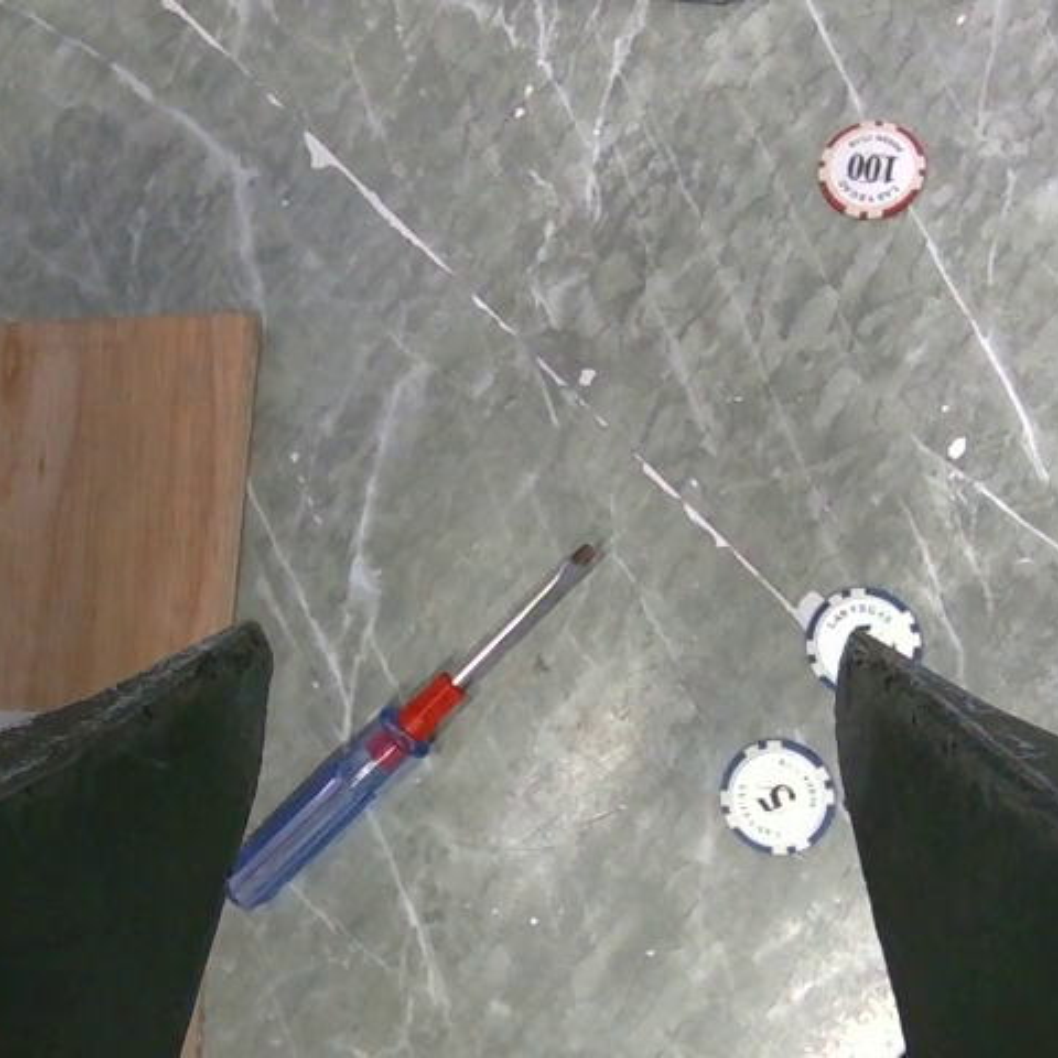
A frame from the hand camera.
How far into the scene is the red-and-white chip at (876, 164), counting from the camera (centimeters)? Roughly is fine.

About 37 centimeters.

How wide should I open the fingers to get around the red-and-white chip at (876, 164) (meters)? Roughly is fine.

About 0.04 meters.

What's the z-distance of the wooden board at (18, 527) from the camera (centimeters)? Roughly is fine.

About 41 centimeters.

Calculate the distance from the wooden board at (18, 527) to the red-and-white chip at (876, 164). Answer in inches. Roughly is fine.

About 15 inches.

